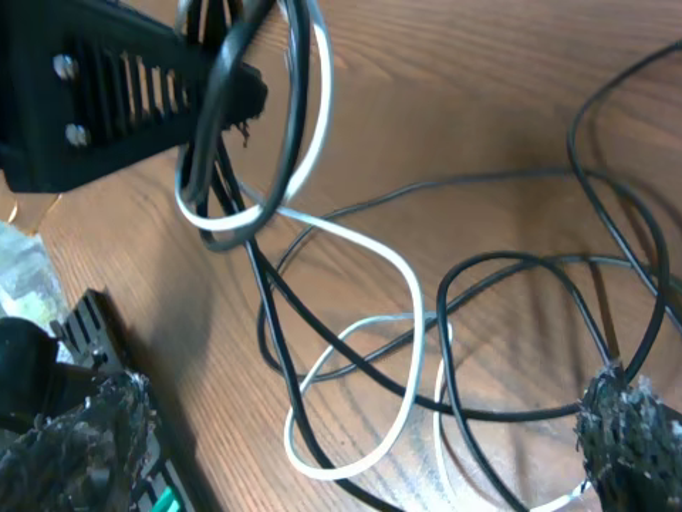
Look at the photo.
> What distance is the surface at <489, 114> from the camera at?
0.362 m
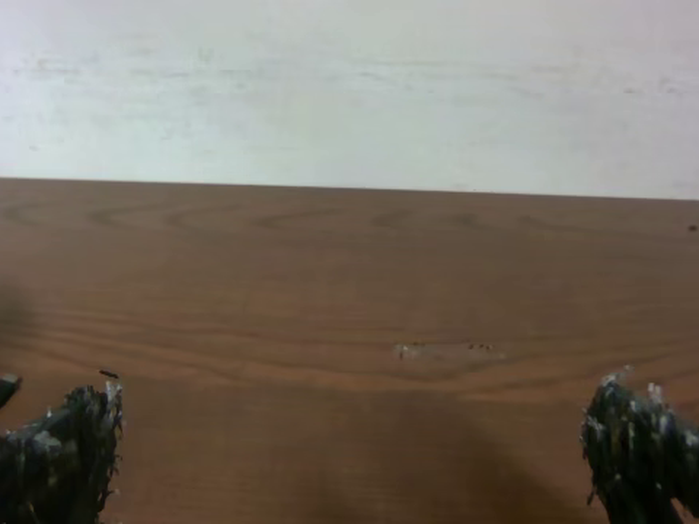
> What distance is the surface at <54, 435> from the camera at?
0.078 m
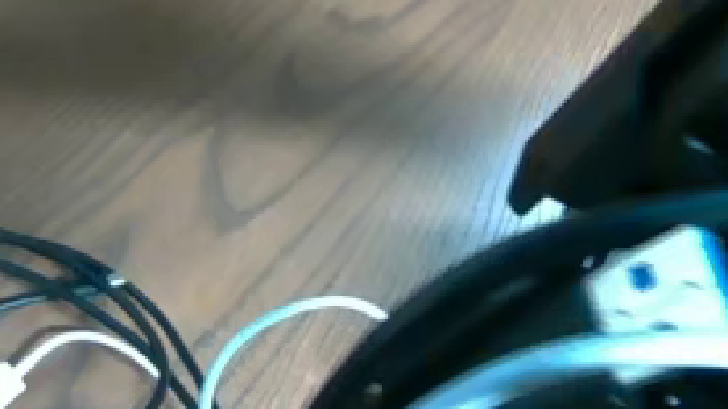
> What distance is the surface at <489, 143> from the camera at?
0.566 m
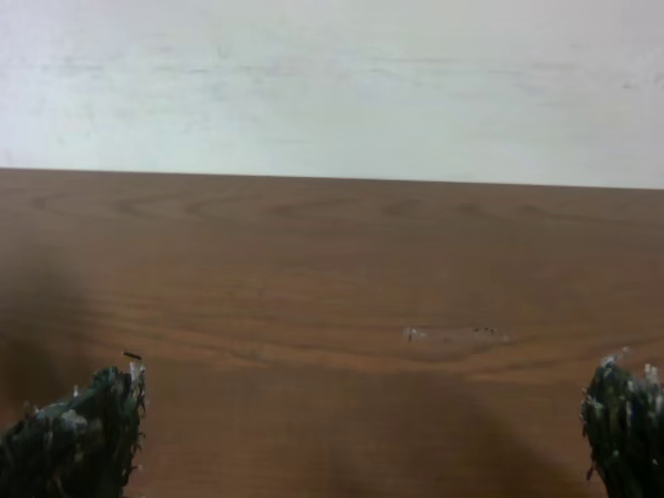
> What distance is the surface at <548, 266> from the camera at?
0.430 m
